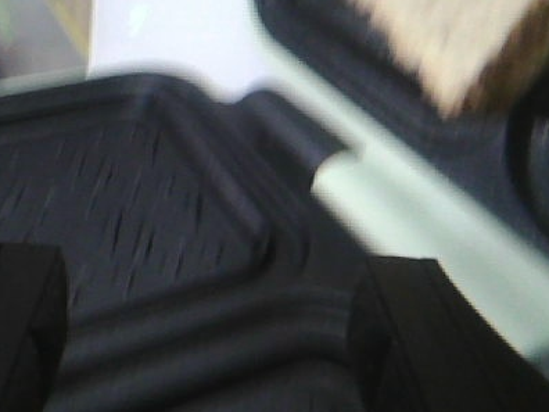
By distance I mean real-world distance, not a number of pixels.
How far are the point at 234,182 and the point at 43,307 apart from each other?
10.7 cm

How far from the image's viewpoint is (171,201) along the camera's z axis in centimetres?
19.7

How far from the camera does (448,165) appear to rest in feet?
0.588

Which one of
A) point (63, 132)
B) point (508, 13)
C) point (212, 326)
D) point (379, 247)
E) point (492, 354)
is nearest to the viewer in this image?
point (492, 354)

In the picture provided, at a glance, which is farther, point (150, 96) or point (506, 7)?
point (150, 96)

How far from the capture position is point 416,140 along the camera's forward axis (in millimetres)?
187

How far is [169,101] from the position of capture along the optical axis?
0.772 ft

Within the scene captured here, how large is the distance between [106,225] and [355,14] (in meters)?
0.096

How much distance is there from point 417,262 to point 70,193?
12.0 centimetres

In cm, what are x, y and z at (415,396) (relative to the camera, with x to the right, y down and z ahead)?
(1.7, 2.3, 8.8)

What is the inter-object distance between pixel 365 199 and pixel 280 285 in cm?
3.7

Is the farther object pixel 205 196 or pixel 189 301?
pixel 205 196

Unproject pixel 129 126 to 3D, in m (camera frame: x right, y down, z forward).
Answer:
(-0.050, -0.027, 0.230)

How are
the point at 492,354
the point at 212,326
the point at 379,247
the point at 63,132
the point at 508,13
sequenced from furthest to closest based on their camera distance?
the point at 63,132
the point at 379,247
the point at 212,326
the point at 508,13
the point at 492,354

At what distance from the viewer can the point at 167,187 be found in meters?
0.202

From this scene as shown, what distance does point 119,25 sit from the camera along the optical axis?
52.8 cm

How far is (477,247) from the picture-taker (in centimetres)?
17.2

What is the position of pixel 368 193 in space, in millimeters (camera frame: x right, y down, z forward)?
(26, -4, 193)

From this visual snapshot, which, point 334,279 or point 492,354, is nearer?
point 492,354

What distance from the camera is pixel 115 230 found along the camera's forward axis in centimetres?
18.8

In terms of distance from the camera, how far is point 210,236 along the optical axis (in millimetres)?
185

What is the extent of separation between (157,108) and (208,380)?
0.113 meters

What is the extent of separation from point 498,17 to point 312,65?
9.0 cm
